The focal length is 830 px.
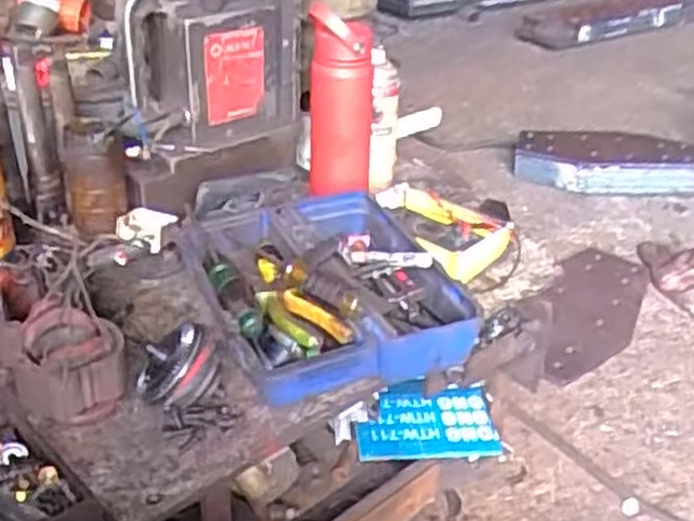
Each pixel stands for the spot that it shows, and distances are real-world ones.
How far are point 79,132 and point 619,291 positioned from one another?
0.996 meters

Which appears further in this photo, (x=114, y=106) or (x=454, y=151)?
(x=454, y=151)

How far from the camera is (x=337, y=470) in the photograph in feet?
3.233

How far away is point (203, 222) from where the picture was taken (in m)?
0.945

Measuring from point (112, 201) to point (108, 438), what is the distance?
319 mm

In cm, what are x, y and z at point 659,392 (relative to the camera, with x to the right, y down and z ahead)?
(49.2, 20.8, 129.0)

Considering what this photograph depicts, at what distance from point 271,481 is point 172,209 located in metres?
0.354

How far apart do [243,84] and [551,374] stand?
0.651m

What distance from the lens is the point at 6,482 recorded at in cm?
73.7

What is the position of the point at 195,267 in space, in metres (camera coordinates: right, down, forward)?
(-0.168, 0.008, 0.936)

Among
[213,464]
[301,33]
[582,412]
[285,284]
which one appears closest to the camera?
[213,464]

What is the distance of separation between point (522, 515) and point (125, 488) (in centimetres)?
57.1

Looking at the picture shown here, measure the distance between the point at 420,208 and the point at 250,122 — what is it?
0.247 m

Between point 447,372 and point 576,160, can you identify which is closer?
point 447,372

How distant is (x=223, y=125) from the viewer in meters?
1.061

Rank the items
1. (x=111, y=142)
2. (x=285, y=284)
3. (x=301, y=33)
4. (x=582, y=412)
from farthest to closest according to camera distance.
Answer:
1. (x=582, y=412)
2. (x=301, y=33)
3. (x=111, y=142)
4. (x=285, y=284)

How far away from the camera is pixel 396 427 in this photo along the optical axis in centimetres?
104.5

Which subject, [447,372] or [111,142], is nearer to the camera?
[447,372]

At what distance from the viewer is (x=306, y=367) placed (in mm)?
749

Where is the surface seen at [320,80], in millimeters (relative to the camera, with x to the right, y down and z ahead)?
(-32, -215, 993)

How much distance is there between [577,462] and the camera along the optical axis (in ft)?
3.795

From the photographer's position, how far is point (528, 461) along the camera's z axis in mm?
1147

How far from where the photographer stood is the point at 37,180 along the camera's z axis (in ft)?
3.417
